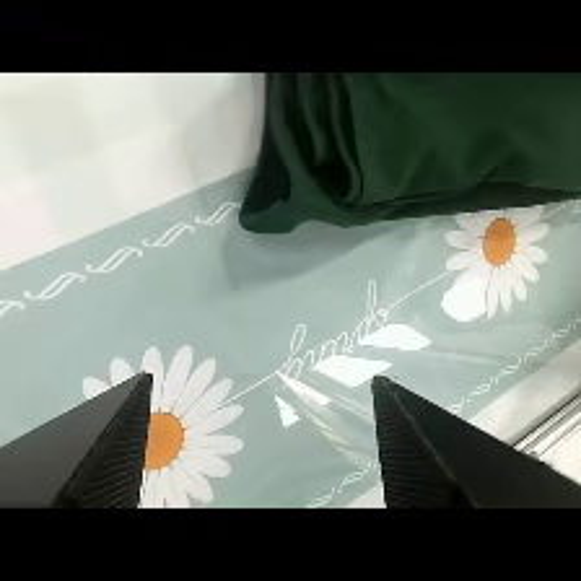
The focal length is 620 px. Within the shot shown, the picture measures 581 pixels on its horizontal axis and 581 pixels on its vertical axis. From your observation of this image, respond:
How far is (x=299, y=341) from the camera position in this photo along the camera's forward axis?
0.413 meters

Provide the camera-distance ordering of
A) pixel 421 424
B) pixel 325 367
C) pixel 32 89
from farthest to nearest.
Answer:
1. pixel 325 367
2. pixel 32 89
3. pixel 421 424

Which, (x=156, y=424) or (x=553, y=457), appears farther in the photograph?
(x=553, y=457)

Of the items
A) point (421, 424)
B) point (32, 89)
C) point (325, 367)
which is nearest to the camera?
point (421, 424)

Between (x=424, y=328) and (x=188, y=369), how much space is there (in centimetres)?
19.1

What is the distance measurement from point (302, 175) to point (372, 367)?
0.156 m

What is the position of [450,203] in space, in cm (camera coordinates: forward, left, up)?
(44.1, -12.7, 6.9)

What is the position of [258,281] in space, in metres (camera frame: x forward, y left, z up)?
(0.389, 0.008, 0.012)

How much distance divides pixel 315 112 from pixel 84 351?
0.194 m

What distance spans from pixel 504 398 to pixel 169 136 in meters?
0.362

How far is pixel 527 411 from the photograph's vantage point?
21.70 inches

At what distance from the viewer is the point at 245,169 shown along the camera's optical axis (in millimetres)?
371

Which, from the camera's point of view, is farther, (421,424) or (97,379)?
(97,379)

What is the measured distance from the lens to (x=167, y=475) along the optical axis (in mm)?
382

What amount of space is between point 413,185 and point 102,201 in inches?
7.96

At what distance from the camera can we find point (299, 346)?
41.4cm

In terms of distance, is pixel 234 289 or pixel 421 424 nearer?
pixel 421 424

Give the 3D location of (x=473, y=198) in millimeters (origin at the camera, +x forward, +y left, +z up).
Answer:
(444, -145, 73)

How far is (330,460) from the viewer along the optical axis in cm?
44.6

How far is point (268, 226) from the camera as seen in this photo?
380 mm

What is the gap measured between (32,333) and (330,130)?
0.209m

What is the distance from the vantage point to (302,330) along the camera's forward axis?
0.413 meters

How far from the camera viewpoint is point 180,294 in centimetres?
36.4
